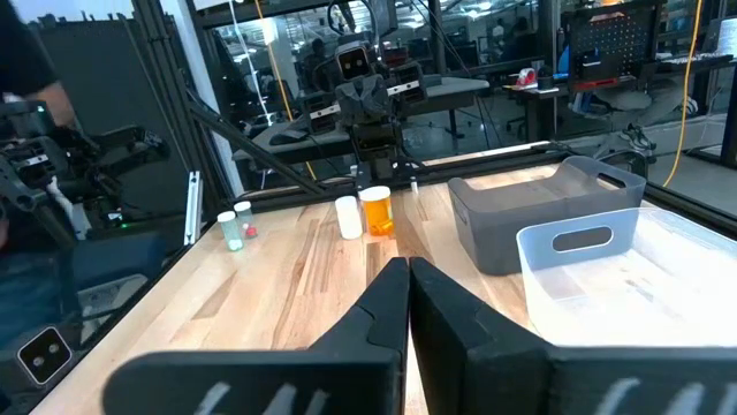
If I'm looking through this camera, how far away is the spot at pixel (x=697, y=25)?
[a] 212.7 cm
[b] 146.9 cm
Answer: a
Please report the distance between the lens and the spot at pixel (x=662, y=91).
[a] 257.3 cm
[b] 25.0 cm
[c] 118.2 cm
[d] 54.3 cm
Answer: a
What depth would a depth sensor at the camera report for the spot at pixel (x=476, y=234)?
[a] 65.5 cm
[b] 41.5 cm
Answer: b
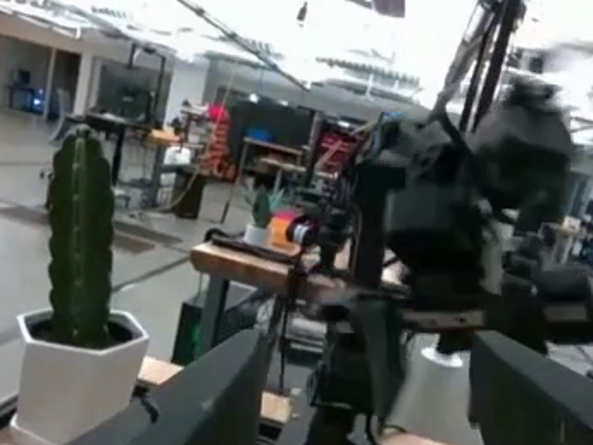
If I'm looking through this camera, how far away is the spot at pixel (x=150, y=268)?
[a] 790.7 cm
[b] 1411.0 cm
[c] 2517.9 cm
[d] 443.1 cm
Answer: d
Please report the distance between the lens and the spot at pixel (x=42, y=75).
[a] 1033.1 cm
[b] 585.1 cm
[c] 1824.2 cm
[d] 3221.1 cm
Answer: b
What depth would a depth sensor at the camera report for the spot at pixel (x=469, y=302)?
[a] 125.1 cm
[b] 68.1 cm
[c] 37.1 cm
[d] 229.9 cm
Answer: c
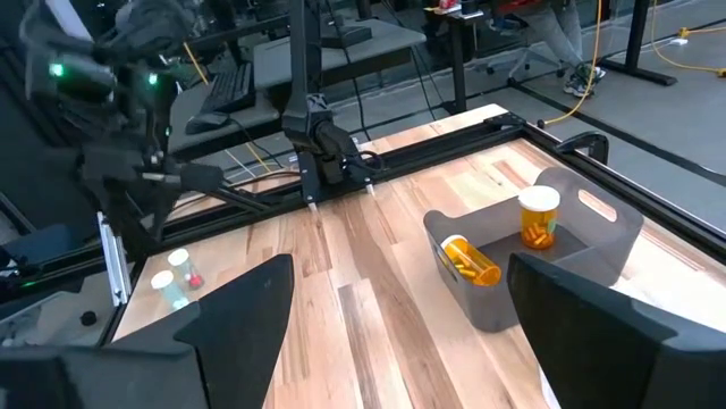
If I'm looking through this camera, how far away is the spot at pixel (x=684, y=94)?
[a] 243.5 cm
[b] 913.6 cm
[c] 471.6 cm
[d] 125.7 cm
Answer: a
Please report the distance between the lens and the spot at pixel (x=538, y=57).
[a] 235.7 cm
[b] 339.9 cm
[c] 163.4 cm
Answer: b
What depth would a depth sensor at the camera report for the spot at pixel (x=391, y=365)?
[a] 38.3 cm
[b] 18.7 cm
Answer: a
